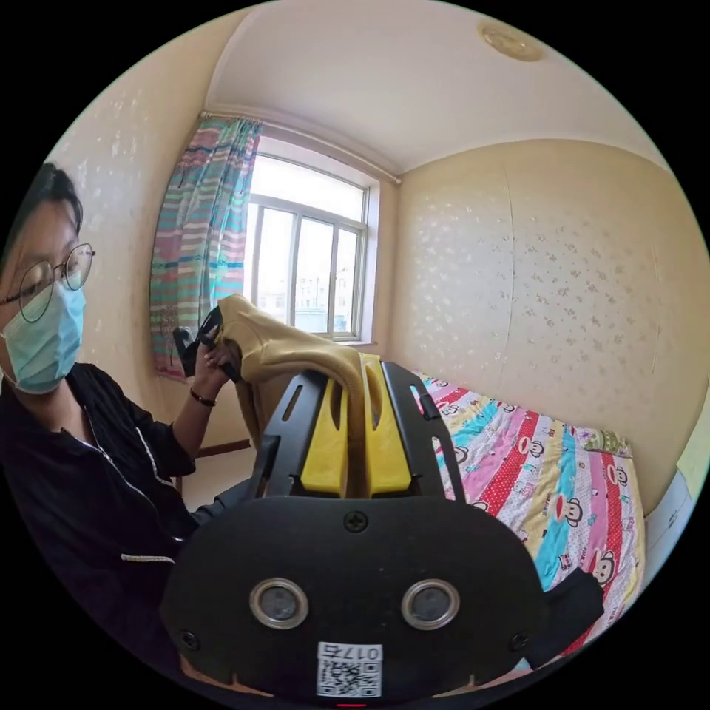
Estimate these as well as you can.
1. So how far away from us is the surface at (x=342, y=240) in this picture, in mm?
2475 millimetres
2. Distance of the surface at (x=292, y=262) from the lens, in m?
2.08 metres
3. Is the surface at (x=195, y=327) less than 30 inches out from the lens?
no
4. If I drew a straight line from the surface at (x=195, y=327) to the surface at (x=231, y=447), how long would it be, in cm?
134 centimetres
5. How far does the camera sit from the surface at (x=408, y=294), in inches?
103 inches
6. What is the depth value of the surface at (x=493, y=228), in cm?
158 centimetres
